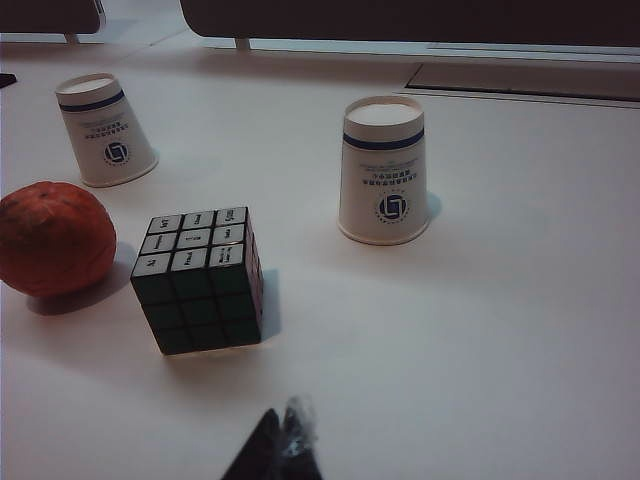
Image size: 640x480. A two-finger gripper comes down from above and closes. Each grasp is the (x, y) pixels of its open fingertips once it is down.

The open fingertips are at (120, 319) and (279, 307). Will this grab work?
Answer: Yes

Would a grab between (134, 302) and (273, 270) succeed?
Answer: Yes

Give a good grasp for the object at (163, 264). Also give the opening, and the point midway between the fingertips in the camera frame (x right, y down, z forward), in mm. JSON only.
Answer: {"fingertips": [[130, 290], [281, 263]], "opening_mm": 89, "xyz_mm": [-71, 23, 272]}

